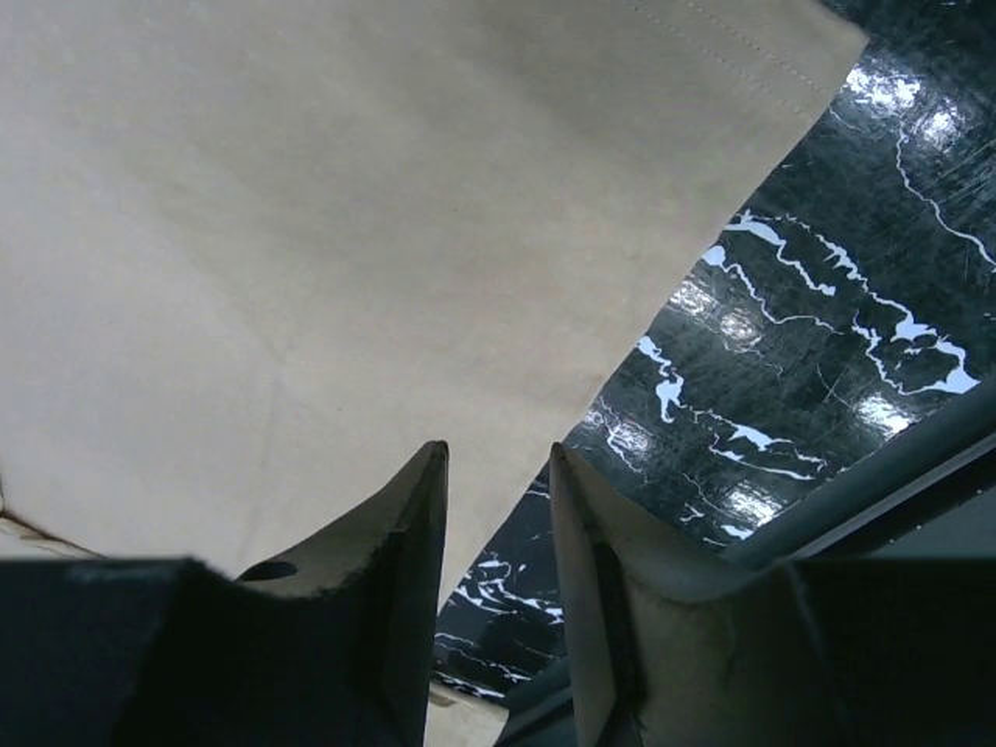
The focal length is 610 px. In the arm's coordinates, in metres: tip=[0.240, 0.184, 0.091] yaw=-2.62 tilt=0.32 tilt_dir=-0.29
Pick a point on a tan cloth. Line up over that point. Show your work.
Tan cloth: at (316, 237)
Going straight down, the gripper lands at: (551, 296)
Gap right in the picture ≈ -0.084 m
Gap up in the picture ≈ 0.016 m
Picture right, in the arm's axes = (cos(yaw), sin(yaw)) = (cos(-2.62), sin(-2.62)) = (-0.867, -0.498)
Picture up, in the arm's axes = (-sin(yaw), cos(yaw)) = (0.498, -0.867)
Move = gap right × picture right + gap up × picture up = -0.084 × (-0.867, -0.498) + 0.016 × (0.498, -0.867) = (0.081, 0.028) m
Target = tip + move = (0.240, 0.184) + (0.081, 0.028) = (0.321, 0.212) m
Distance to move = √(0.081² + 0.028²) = 0.086 m
Lined up to begin with (within 0.02 m)? 0.086 ≥ 0.02, so no
